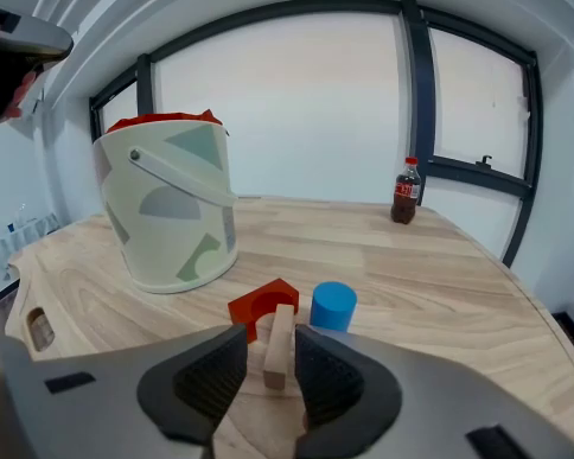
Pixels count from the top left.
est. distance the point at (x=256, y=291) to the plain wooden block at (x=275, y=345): 61 mm.
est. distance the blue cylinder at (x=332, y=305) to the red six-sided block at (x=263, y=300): 77 mm.
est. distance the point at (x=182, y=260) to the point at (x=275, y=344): 140 mm.
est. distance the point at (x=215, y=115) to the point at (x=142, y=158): 1073 mm.
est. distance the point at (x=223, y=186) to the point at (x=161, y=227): 88 mm.
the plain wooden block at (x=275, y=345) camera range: 111 mm.
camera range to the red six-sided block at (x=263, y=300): 162 mm.
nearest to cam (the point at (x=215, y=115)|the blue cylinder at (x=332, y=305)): The blue cylinder at (x=332, y=305).
